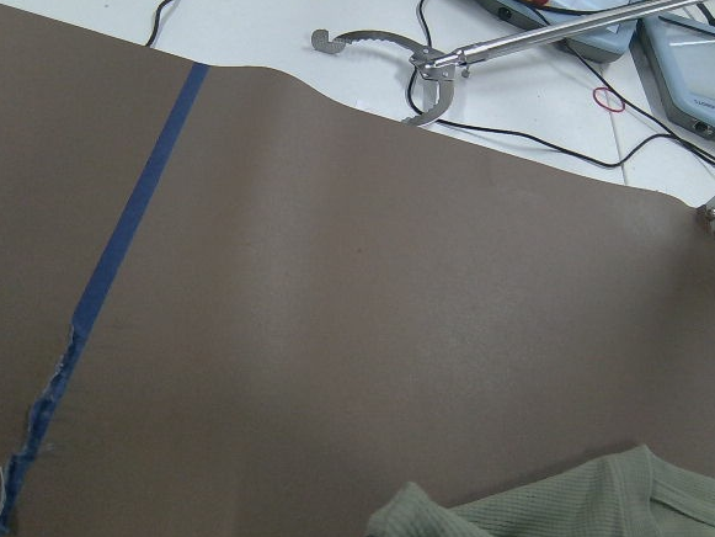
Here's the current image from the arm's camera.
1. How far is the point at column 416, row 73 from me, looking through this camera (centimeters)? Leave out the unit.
60.1
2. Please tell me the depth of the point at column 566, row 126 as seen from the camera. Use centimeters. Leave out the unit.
62.5
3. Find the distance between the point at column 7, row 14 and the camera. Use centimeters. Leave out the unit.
34.9
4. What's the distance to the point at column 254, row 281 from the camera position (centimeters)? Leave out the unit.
29.0
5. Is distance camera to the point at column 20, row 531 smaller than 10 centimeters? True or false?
false
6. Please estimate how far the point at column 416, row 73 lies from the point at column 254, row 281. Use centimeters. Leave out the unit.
39.2
